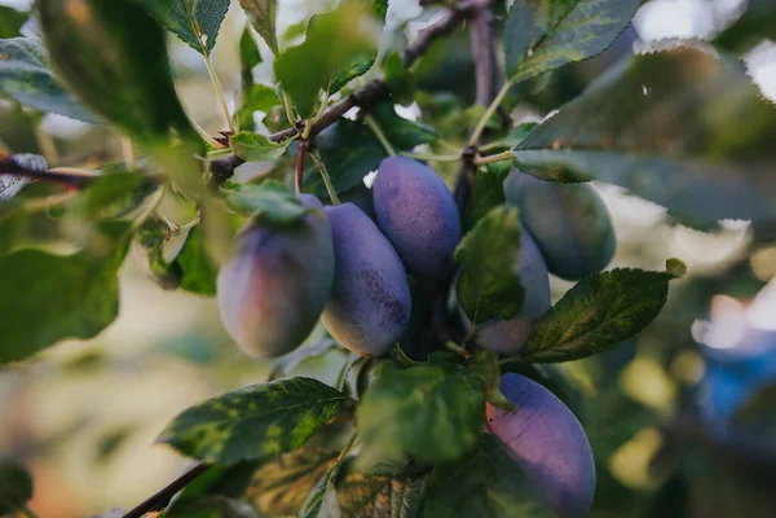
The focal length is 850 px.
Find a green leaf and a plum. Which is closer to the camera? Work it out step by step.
Green leaf: pixel (254, 421), depth ≈ 25.3 cm
Plum: pixel (277, 282), depth ≈ 22.8 cm
Compare the depths: 22.8 < 25.3
Closer to the camera: plum
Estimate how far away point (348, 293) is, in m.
0.252
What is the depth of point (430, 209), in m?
0.280
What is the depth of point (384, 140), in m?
0.318
